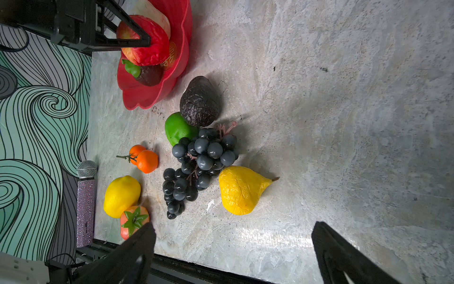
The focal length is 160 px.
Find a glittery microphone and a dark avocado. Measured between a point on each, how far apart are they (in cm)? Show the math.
Glittery microphone: pixel (87, 167), depth ≈ 50.3 cm
Dark avocado: pixel (199, 102), depth ≈ 21.2 cm
Difference in the image plane ≈ 43.6 cm
Depth difference = 50.3 - 21.2 = 29.1 cm
Total distance = √(difference in the image plane² + depth difference²) = √(43.6² + 29.1²) = 52.4 cm
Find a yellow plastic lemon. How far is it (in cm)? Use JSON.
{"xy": [122, 195], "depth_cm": 32.6}
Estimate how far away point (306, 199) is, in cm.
17.6
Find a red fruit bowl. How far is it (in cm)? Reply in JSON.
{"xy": [141, 96], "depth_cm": 35.4}
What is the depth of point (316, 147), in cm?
17.4
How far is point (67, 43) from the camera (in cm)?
19.0
